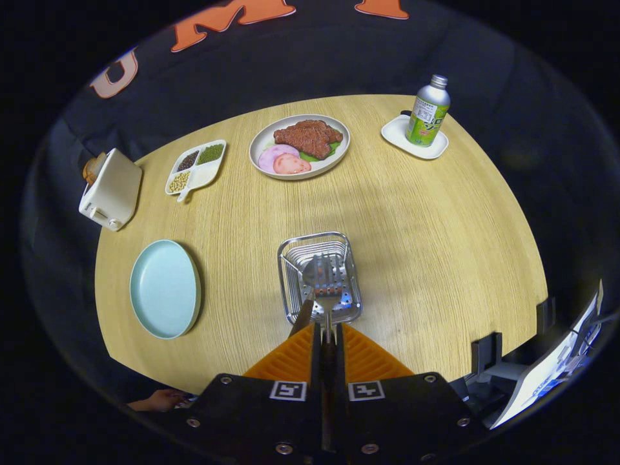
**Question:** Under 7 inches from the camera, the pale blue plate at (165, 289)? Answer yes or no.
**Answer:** No

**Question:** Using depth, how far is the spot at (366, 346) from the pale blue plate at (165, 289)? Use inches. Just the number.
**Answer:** 15.7

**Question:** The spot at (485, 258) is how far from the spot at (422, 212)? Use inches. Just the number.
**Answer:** 5.8

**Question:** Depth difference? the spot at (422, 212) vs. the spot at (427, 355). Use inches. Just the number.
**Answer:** 3.7

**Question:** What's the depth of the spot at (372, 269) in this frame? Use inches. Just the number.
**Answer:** 11.6

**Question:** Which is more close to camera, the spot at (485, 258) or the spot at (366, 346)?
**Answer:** spot at (366, 346)

